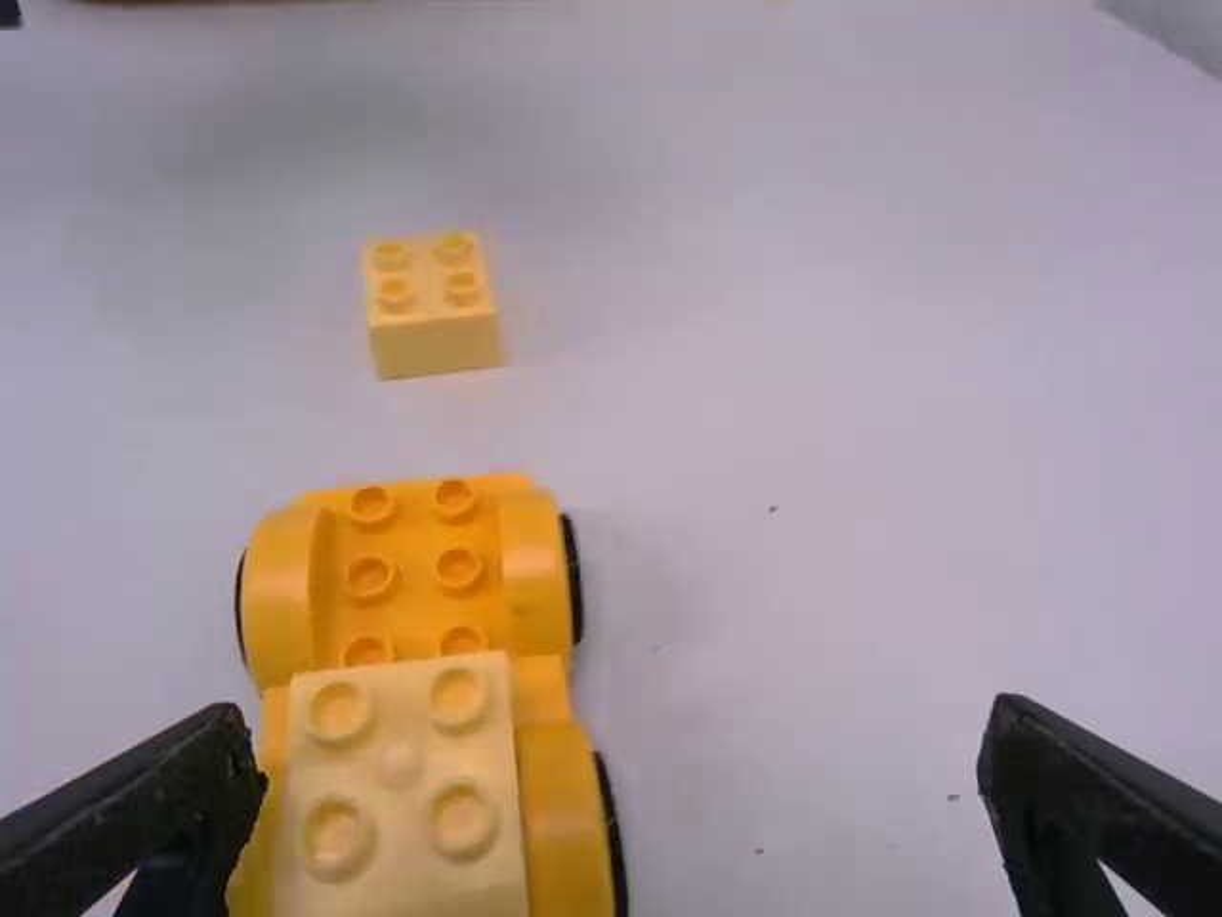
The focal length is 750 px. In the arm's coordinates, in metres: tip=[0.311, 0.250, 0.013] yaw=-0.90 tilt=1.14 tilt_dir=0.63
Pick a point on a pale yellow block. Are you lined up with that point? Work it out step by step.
Pale yellow block: pixel (398, 784)
Where the gripper would land if lowered straight down: (607, 788)
Error right in the image ≈ -0.029 m
Error up in the image ≈ -0.001 m
Image right, in the arm's axes = (cos(yaw), sin(yaw)) = (cos(-0.90), sin(-0.90)) = (0.622, -0.783)
Image up, in the arm's axes = (-sin(yaw), cos(yaw)) = (0.783, 0.622)
Move = error right · image right + error up · image up = -0.029 · (0.622, -0.783) + (-0.001) · (0.783, 0.622) = (-0.019, 0.022) m
New position = tip + move = (0.311, 0.250) + (-0.019, 0.022) = (0.292, 0.272) m
Length of the move = √((-0.019)² + 0.022²) = 0.029 m
Lined up (within 0.02 m)? 0.029 ≥ 0.02, so no
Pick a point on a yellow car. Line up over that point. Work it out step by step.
Yellow car: pixel (417, 556)
Where the gripper would land if lowered straight down: (607, 788)
Error right in the image ≈ -0.036 m
Error up in the image ≈ 0.045 m
Image right, in the arm's axes = (cos(yaw), sin(yaw)) = (cos(-0.90), sin(-0.90)) = (0.622, -0.783)
Image up, in the arm's axes = (-sin(yaw), cos(yaw)) = (0.783, 0.622)
Move = error right · image right + error up · image up = -0.036 · (0.622, -0.783) + 0.045 · (0.783, 0.622) = (0.013, 0.056) m
New position = tip + move = (0.311, 0.250) + (0.013, 0.056) = (0.324, 0.306) m
Length of the move = √(0.013² + 0.056²) = 0.057 m
Already lined up (within 0.02 m)? 0.057 ≥ 0.02, so no
